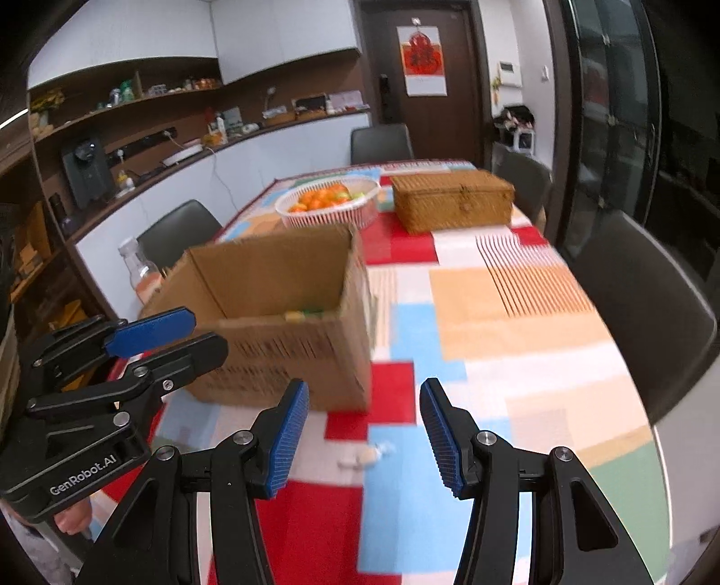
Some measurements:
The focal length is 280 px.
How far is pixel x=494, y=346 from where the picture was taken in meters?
0.319
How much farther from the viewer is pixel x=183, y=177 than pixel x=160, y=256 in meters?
0.336
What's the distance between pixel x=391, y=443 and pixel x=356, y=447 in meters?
0.036
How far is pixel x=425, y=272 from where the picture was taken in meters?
0.450
